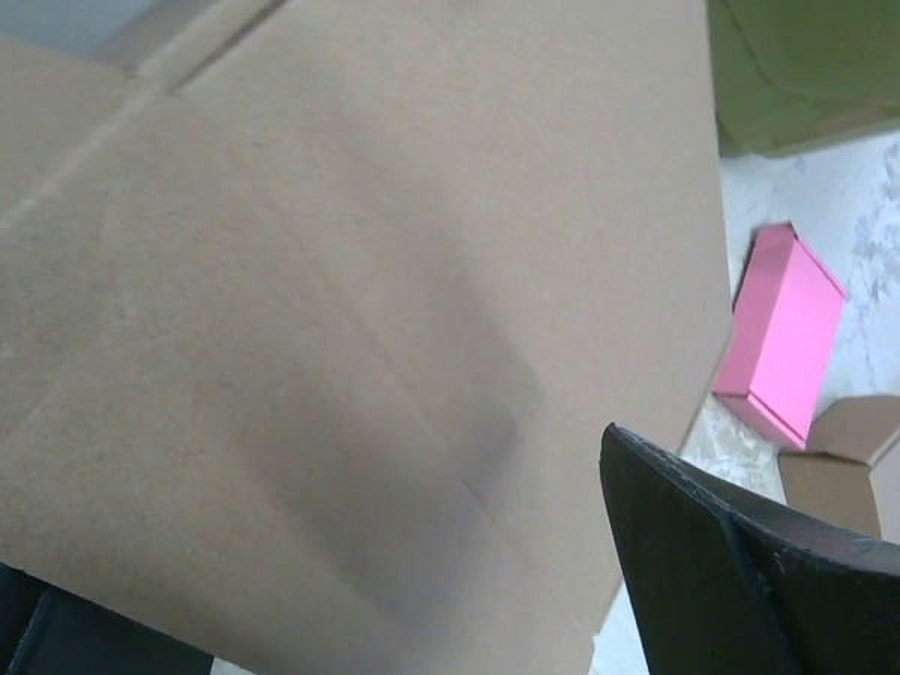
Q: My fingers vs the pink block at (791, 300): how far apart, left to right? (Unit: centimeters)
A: 24.7 cm right
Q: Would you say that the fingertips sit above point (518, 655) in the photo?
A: Yes
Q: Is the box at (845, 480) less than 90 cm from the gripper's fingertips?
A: Yes
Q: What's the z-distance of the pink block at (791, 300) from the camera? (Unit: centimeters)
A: About 40.0 cm
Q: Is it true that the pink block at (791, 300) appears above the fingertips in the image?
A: Yes
